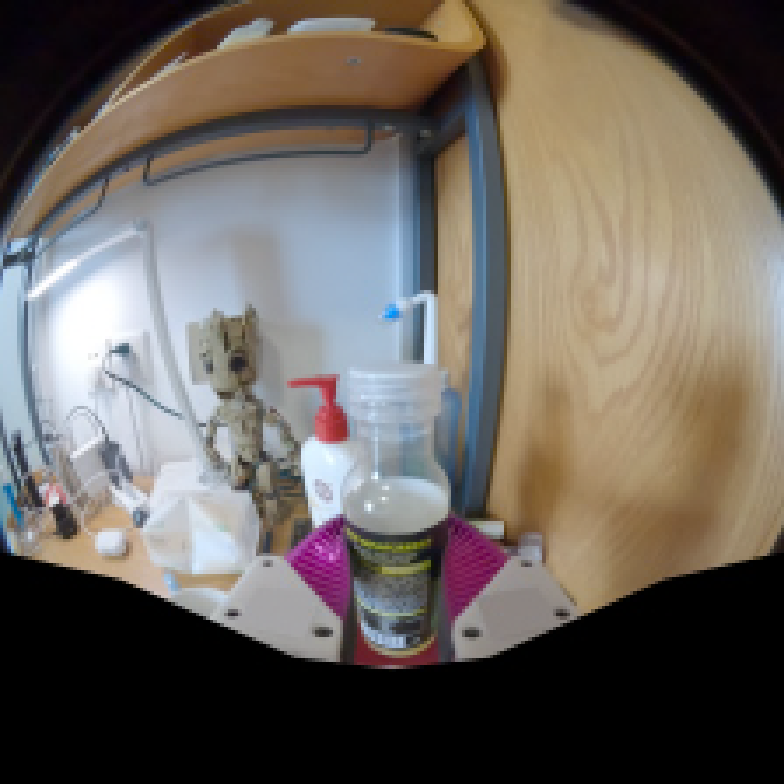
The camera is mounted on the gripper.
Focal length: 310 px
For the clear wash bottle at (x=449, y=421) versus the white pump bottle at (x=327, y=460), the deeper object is the clear wash bottle.
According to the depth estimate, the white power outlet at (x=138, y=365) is 35.5 cm from the camera.
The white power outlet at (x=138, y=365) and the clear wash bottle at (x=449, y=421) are 47.8 cm apart.
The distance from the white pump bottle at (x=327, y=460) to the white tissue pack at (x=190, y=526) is 18.0 cm.
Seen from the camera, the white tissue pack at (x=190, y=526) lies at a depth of 23.9 cm.
